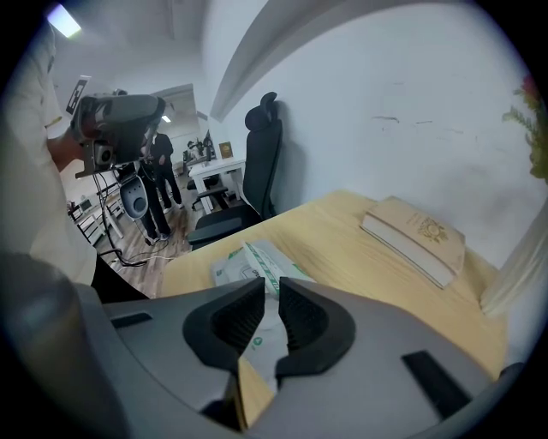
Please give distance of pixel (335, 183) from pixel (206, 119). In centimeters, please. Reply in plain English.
The distance separating pixel (335, 183) and pixel (206, 119) is roughly 254.1 centimeters.
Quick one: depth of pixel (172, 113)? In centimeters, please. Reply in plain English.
From the lens, pixel (172, 113) is about 322.7 centimeters away.
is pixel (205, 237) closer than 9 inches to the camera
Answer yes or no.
no
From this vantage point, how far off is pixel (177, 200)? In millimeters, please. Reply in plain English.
Measured from the camera, pixel (177, 200) is 2375 millimeters away.
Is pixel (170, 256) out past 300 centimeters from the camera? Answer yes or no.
no
